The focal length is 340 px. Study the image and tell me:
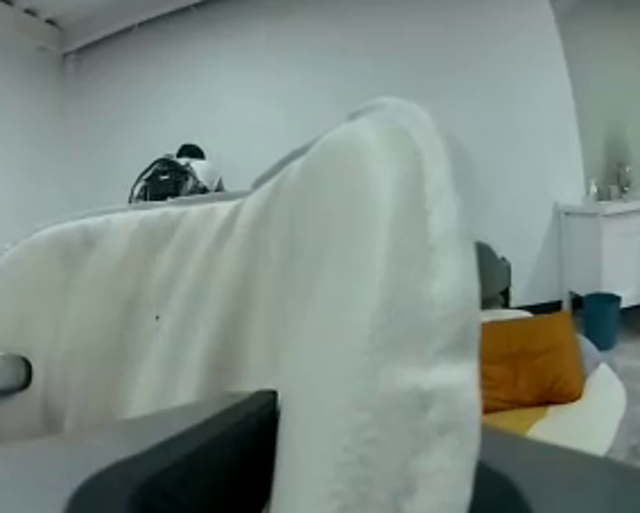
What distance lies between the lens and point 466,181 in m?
2.201

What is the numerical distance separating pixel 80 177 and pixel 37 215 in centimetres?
51.2

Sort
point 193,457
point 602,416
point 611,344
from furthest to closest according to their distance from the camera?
point 611,344 > point 602,416 > point 193,457

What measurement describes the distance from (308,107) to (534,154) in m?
1.628

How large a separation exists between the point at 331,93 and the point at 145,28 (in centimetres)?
175.7

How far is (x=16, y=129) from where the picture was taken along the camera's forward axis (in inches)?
82.52

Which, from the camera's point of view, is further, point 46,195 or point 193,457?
point 46,195

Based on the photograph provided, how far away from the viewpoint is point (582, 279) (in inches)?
76.18

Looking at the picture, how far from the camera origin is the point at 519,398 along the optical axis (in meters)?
1.079

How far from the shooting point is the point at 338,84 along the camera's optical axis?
2220mm

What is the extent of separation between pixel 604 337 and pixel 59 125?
14.529ft

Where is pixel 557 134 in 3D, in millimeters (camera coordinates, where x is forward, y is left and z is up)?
(2044, -1679, 834)

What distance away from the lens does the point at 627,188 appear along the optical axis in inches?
77.23

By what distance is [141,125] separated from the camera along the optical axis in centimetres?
248.5

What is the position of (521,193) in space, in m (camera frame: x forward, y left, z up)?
(2.154, -1.397, 0.422)

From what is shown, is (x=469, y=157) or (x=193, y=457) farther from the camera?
(x=469, y=157)

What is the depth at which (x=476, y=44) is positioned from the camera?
202.6 centimetres

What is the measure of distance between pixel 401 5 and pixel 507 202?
62.76 inches

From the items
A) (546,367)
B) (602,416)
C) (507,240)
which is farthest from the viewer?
(507,240)

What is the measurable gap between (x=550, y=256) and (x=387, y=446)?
2.662 metres

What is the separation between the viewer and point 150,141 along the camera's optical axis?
249.3cm

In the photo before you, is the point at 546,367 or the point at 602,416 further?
the point at 546,367

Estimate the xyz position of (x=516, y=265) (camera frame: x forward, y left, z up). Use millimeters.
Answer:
(2239, -1389, -78)
